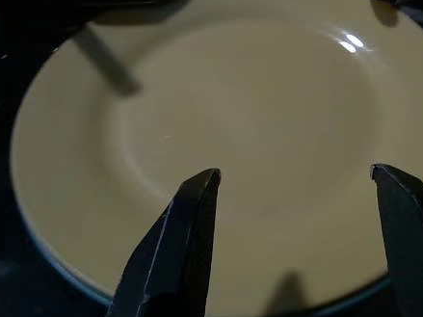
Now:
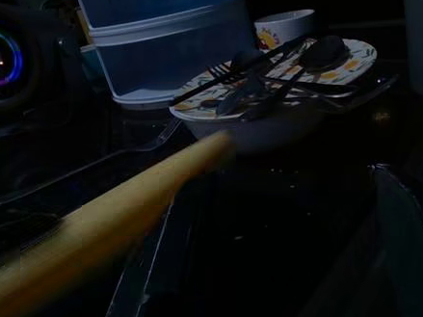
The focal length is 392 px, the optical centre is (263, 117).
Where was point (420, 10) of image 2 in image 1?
out of view
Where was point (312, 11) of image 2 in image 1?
out of view
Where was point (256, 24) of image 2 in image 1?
out of view
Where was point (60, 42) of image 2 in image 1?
out of view
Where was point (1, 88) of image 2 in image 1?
out of view
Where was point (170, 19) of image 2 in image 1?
out of view
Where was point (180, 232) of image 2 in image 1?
on the gripper
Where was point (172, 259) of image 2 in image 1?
on the gripper
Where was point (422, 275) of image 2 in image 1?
on the gripper
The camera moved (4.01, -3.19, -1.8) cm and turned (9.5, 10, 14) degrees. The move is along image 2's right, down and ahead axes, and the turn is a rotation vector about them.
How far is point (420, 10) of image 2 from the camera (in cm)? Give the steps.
In image 1: out of view, so can't triangulate
Depth by eye ~ 33.3 cm
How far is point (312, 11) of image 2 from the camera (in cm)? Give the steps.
In image 1: out of view, so can't triangulate
Depth by eye ~ 55.6 cm
